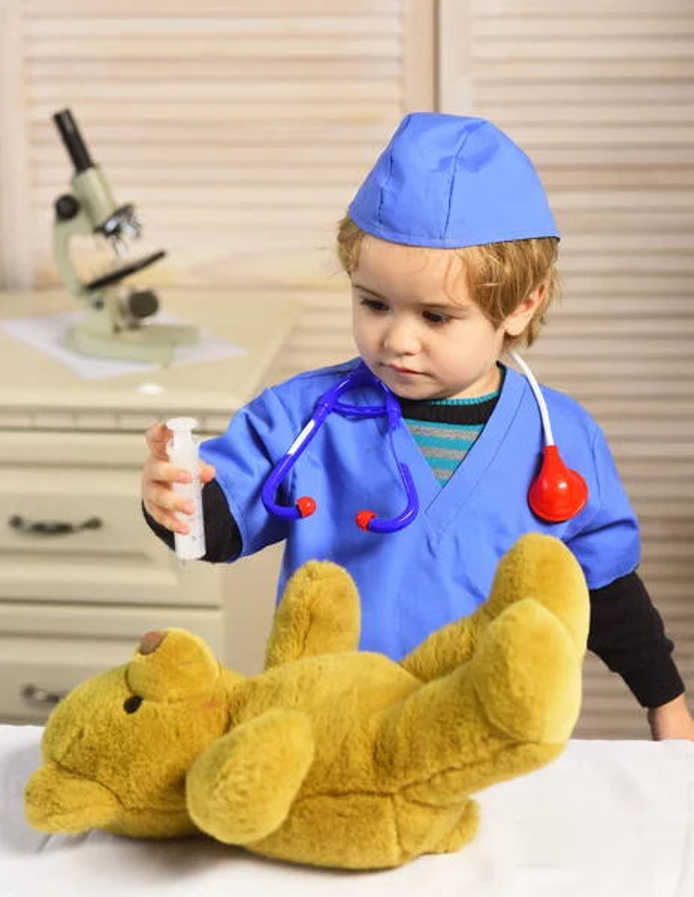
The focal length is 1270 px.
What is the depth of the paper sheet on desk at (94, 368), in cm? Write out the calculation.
Edges: (30, 346), (239, 346)
Real size ≈ 30.8 cm
Apparent size = 239 - 30 = 209 px
Depth = focal length * real size / apparent size = 1270 * 30.8 / 209 = 187.2 cm
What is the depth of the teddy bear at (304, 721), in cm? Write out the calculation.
Edges: (31, 774), (581, 703)
Real size ≈ 33.8 cm
Apparent size = sqrt((581 - 31)^2 + (774 - 703)^2) = 555 px
Depth = focal length * real size / apparent size = 1270 * 33.8 / 555 = 77.3 cm
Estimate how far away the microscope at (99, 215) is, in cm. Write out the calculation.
Edges: (57, 112), (160, 364)
Real size ≈ 40.4 cm
Apparent size = sqrt((160 - 57)^2 + (364 - 112)^2) = 272 px
Depth = focal length * real size / apparent size = 1270 * 40.4 / 272 = 188.6 cm
